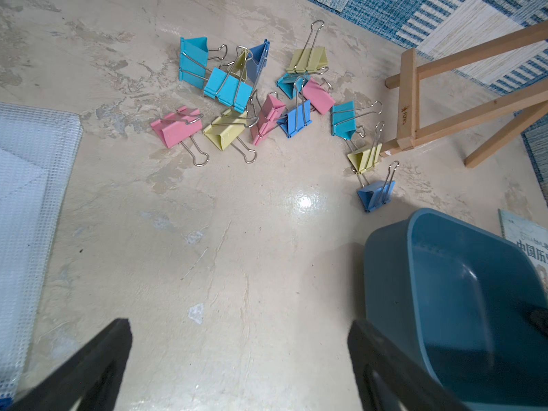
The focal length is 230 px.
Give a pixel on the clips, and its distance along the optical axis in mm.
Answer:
[271,116], 260 mm

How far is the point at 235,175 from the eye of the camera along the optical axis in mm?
273

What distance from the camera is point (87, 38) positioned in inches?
9.27

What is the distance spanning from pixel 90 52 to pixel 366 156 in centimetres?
38.3

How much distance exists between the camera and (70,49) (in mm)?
224

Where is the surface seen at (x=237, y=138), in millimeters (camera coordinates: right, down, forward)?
(-48, -80, 287)

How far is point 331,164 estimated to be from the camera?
1.133 ft

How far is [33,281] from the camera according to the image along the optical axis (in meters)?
0.164

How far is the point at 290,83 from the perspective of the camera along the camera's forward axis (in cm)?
33.1

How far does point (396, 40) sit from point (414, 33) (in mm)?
35

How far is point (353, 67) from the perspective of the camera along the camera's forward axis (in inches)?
17.15

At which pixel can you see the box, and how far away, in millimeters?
[458, 284], 368 millimeters

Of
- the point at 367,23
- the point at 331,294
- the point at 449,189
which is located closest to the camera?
the point at 331,294

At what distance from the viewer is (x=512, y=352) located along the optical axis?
1.134ft

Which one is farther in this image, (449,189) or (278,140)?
(449,189)

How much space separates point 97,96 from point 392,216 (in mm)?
411

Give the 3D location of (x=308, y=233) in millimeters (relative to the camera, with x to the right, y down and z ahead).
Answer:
(40, 32, 295)

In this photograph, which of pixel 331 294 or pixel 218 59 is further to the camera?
pixel 218 59

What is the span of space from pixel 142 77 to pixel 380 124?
0.376m
